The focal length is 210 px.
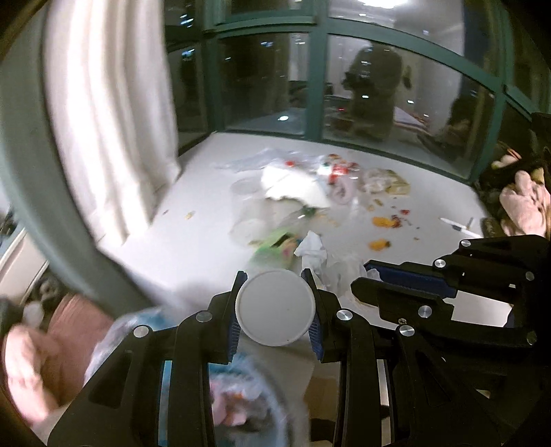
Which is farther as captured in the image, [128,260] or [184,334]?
[128,260]

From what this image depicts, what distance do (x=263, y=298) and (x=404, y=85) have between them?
91.6 cm

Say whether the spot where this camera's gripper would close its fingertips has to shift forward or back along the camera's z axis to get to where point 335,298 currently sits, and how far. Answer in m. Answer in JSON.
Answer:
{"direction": "back", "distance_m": 0.045}

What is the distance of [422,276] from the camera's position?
89mm

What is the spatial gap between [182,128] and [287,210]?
2.097 feet

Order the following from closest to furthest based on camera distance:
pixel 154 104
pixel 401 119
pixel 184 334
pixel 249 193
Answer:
pixel 184 334 < pixel 249 193 < pixel 154 104 < pixel 401 119

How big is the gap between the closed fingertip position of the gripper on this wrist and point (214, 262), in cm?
30.1

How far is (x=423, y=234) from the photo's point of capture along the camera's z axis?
0.459 meters

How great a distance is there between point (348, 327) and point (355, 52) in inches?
35.20

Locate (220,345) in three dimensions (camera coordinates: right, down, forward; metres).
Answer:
(-0.019, 0.043, 0.064)

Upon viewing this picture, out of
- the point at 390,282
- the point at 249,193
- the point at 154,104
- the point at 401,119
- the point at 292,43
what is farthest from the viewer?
the point at 401,119

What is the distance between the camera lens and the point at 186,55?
0.620m

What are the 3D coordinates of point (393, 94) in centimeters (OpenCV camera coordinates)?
(47.1, -51.1, 62.2)

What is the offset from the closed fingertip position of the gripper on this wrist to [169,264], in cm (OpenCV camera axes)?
(-21.7, 4.9, 26.7)

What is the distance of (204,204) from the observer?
0.543 meters

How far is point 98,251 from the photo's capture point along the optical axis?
0.441 metres

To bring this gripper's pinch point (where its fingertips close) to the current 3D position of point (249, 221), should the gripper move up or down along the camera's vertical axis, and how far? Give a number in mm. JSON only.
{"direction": "up", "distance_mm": 39}

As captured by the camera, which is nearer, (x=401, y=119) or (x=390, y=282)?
(x=390, y=282)

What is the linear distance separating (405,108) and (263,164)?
62.9 centimetres

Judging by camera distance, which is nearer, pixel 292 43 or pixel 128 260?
pixel 128 260

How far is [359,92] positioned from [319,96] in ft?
0.543

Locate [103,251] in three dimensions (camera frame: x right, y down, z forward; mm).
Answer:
(-446, 74, 420)

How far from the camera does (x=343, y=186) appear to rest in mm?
510

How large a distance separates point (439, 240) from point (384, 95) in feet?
1.929

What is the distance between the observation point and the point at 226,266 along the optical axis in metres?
0.397

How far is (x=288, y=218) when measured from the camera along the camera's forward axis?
1.632ft

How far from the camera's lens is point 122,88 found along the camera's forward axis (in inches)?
11.61
